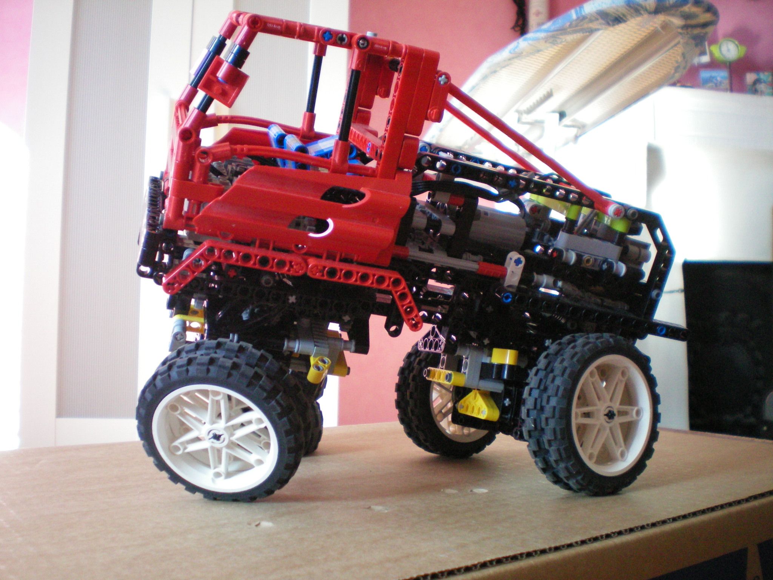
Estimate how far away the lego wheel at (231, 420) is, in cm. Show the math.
Edges: (136, 419), (303, 419)
Actual size ≈ 8.0 cm
Size in the image = 303 − 136 = 167 px
Focal length ≈ 850 px
Depth = focal length × actual size ÷ size in the image = 850 × 8.0 ÷ 167 = 40.7 cm
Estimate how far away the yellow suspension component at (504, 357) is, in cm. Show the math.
Edges: (491, 355), (518, 357)
Actual size ≈ 1.5 cm
Size in the image = √((518 − 491)² + (357 − 355)²) = 27 px
Depth = focal length × actual size ÷ size in the image = 850 × 1.5 ÷ 27 = 47.2 cm
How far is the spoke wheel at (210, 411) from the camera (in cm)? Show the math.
Edges: (137, 420), (303, 420)
Actual size ≈ 8.0 cm
Size in the image = 303 − 137 = 166 px
Depth = focal length × actual size ÷ size in the image = 850 × 8.0 ÷ 166 = 41.0 cm
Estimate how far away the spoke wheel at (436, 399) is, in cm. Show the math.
Edges: (407, 353), (478, 452)
Actual size ≈ 7.8 cm
Size in the image = √((478 − 407)² + (452 − 353)²) = 122 px
Depth = focal length × actual size ÷ size in the image = 850 × 7.8 ÷ 122 = 54.3 cm
